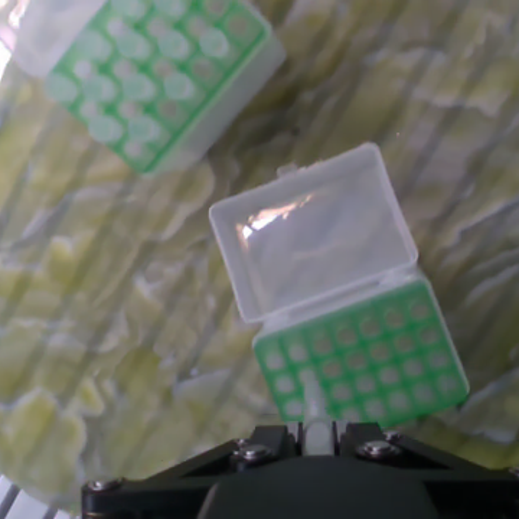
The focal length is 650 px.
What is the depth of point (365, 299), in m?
0.424
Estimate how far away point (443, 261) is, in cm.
54.6
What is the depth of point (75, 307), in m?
0.575
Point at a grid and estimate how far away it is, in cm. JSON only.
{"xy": [376, 352], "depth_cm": 42.4}
